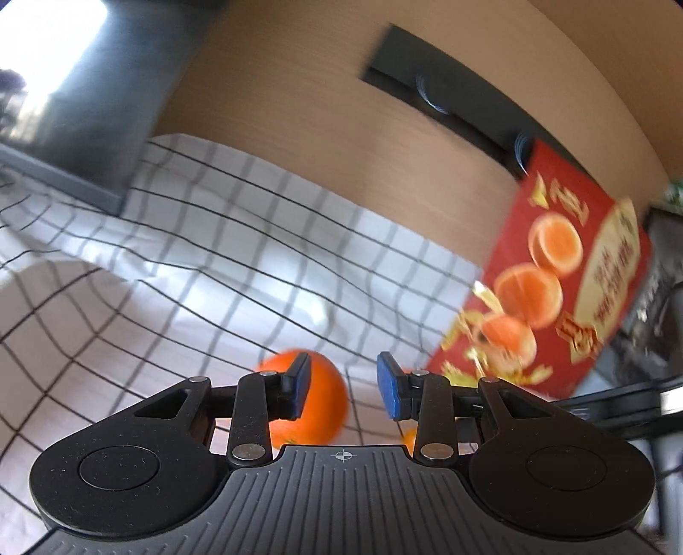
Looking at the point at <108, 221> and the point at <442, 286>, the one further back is the point at <442, 286>.
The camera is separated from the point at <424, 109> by 13.0 in.
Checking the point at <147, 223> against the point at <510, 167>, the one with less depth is the point at <147, 223>.
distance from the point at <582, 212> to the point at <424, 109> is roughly 9.4 in
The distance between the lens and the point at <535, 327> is 13.2 in.
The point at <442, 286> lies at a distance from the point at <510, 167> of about 7.4 in.
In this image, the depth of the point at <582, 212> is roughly 12.3 in.
